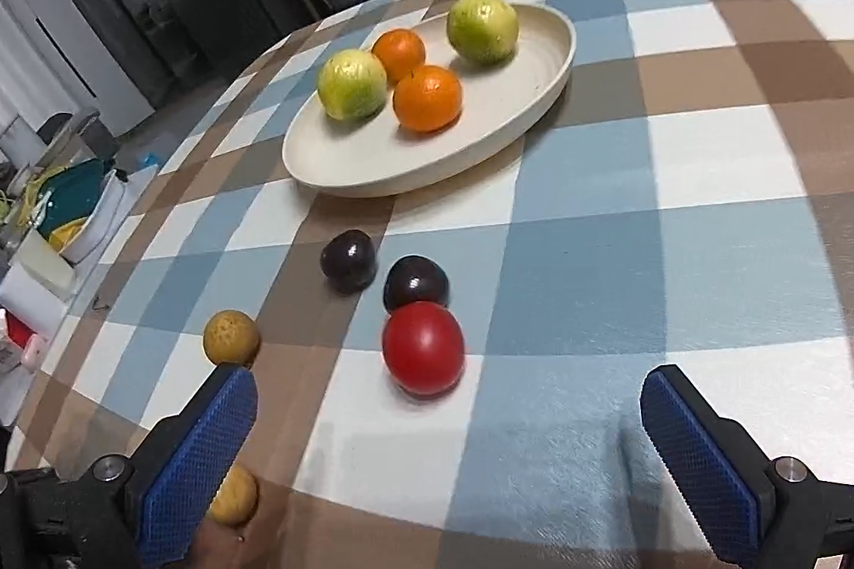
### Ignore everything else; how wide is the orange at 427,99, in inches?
Just about 1.6 in.

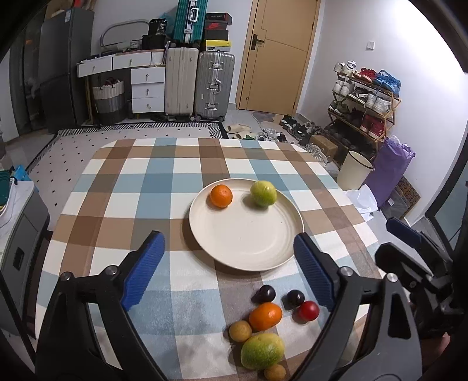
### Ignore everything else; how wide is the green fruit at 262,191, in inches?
Just about 1.9 in.

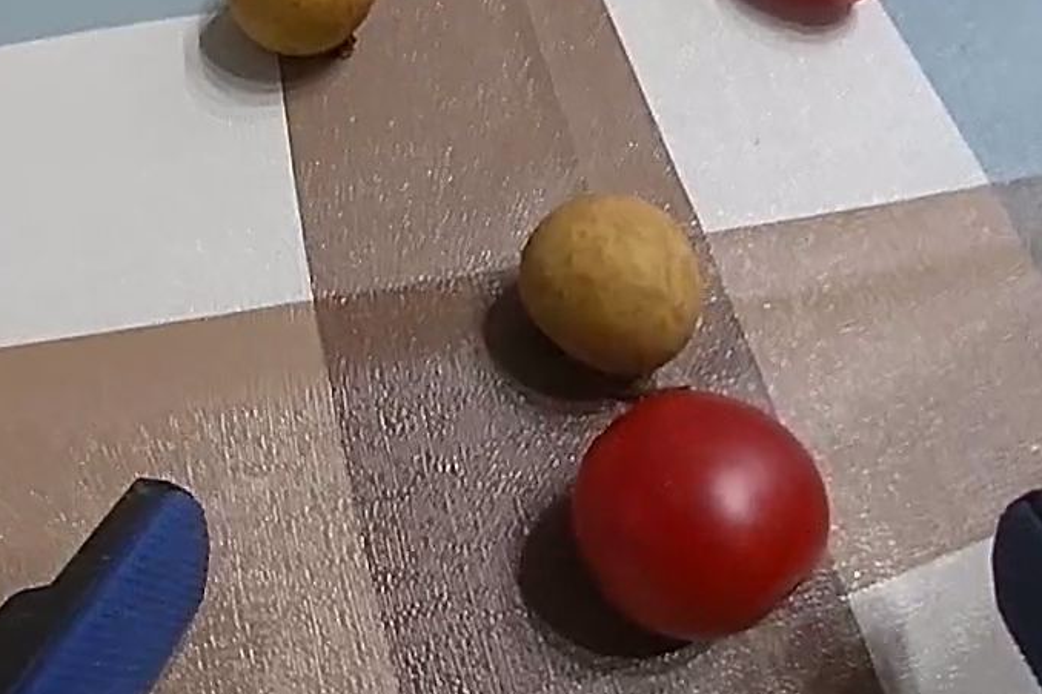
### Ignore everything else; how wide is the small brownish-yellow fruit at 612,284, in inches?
Just about 1.0 in.

